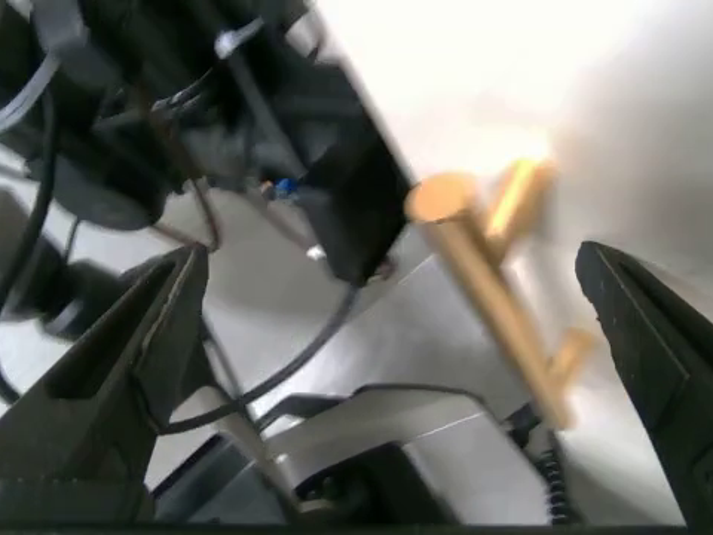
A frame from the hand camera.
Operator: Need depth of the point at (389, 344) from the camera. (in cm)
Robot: 90.3 centimetres
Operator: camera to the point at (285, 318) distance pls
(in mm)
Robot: 882 millimetres
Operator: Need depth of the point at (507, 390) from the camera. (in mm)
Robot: 767 millimetres
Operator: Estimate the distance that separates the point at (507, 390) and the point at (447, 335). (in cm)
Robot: 14.1 centimetres
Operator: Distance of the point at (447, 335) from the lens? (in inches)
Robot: 33.8 inches
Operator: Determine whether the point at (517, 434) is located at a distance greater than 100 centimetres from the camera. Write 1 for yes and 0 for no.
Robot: 0
